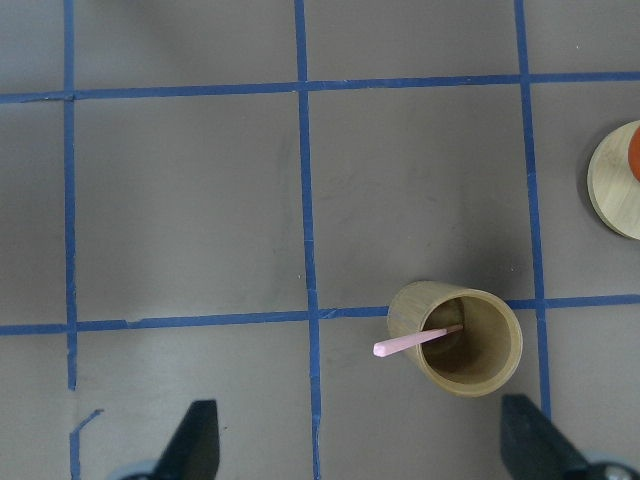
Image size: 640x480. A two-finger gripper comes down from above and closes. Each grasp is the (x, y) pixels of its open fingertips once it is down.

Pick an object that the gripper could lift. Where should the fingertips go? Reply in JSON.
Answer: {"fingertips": [[415, 375], [480, 280]]}

